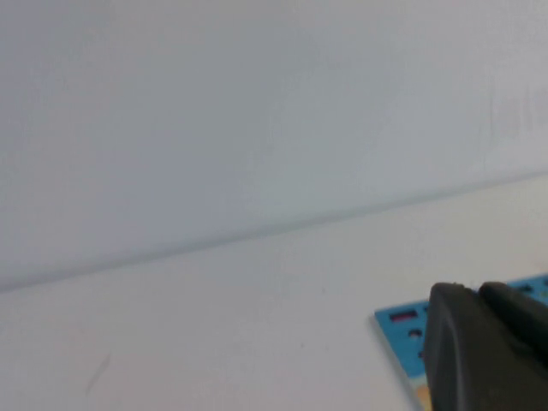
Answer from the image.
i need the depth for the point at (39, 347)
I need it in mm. I'd say 566 millimetres.
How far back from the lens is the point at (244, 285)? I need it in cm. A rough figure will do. It's 60 centimetres away.
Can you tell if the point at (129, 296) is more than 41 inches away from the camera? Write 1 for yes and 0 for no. 0
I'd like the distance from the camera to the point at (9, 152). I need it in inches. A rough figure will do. Close to 23 inches.
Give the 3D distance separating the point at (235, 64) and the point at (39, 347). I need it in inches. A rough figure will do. They're about 15 inches apart.
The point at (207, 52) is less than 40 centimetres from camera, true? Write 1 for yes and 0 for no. 0
